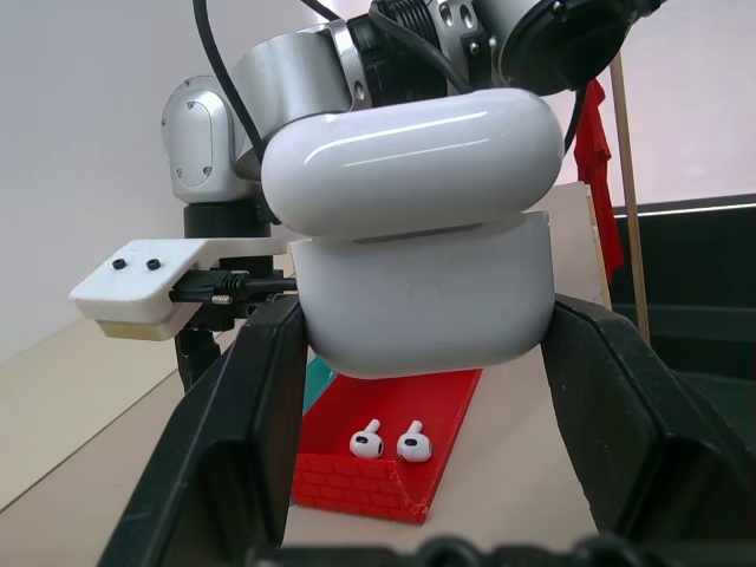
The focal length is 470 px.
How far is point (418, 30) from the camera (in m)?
0.224
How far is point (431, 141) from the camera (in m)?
0.072
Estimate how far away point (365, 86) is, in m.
0.229
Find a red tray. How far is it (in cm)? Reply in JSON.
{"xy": [386, 487], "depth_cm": 19.4}
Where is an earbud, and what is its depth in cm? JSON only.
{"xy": [414, 445], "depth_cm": 22.7}
